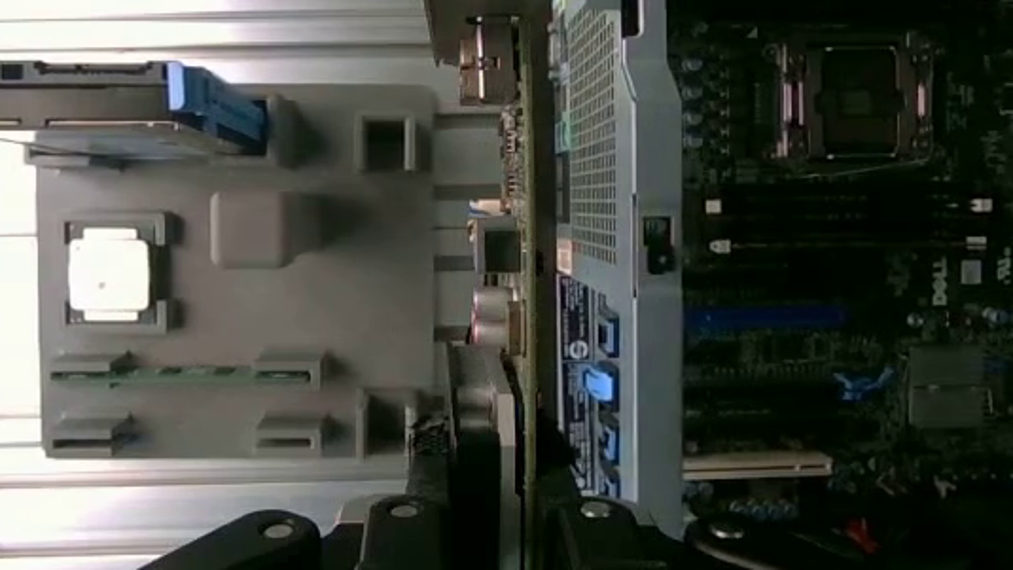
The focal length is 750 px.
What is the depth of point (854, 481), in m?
0.411
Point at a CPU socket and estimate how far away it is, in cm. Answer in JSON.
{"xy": [853, 89], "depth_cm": 40.3}
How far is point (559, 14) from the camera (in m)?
0.386
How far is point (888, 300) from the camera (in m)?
0.411
